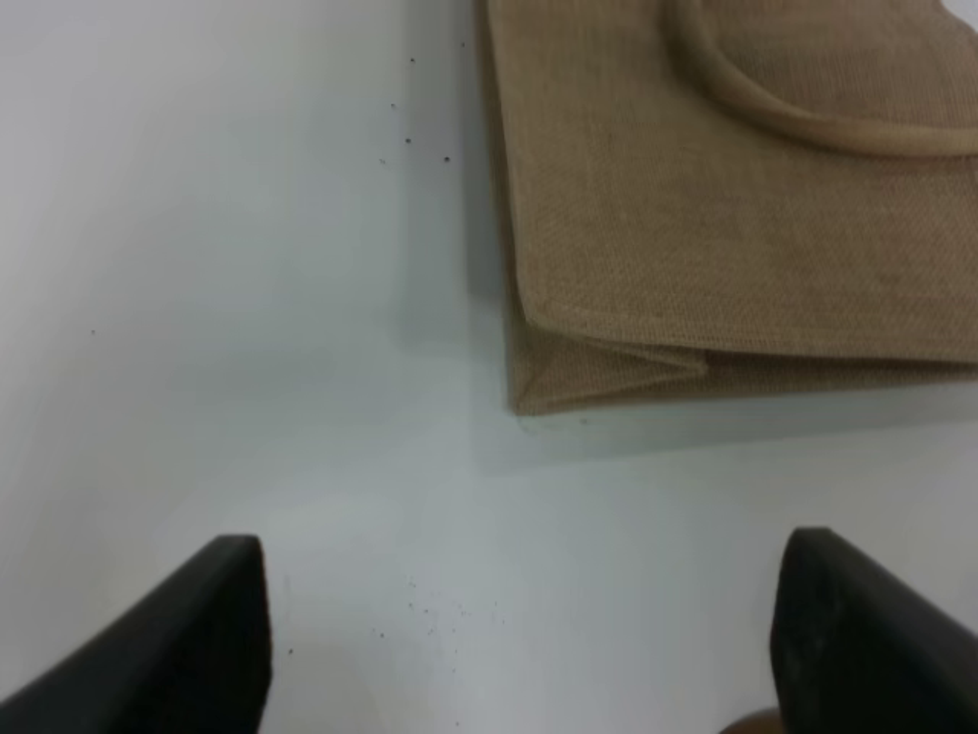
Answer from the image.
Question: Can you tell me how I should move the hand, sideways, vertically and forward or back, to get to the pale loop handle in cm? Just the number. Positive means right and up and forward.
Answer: 10.7, 2.8, 35.2

